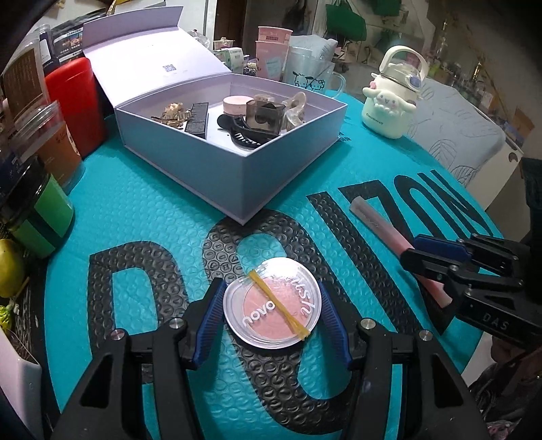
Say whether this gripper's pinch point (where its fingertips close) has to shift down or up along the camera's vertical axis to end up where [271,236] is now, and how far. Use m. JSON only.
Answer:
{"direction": "up", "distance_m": 0.029}

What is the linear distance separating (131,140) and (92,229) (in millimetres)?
124

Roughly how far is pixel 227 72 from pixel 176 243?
1.086ft

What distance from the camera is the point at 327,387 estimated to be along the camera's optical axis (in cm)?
9.1

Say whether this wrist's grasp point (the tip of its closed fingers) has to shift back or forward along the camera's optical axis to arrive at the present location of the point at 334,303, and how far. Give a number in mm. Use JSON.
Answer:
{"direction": "back", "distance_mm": 37}

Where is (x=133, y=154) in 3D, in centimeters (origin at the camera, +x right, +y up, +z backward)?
(-17.1, 9.4, -20.7)

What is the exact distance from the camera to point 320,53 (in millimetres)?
269

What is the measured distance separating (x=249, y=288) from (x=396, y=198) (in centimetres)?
19.8

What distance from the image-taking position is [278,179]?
17.2 cm

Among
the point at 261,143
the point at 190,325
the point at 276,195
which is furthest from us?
the point at 261,143

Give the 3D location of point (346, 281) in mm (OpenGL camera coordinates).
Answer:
(55, -37, -139)

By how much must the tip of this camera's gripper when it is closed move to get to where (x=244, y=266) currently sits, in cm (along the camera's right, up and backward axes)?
(-1.7, 0.9, -0.7)

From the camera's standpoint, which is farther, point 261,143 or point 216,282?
point 261,143

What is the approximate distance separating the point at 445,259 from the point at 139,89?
0.382 m

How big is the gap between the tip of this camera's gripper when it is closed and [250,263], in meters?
0.020

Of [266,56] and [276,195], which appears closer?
[276,195]

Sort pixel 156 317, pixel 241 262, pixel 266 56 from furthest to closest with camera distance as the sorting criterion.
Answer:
pixel 266 56
pixel 241 262
pixel 156 317

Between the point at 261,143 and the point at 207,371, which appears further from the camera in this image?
the point at 261,143

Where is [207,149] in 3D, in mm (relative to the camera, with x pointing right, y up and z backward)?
(-41, 54, -127)

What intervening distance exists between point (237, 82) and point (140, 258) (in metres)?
0.339

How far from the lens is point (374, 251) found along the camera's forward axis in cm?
15.8

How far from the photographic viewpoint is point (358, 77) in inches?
66.91

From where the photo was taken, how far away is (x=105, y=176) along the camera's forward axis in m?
0.179

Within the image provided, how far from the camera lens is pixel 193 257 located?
137mm

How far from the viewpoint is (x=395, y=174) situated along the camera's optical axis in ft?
0.808

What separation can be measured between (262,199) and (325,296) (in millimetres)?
93

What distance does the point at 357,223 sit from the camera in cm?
17.5
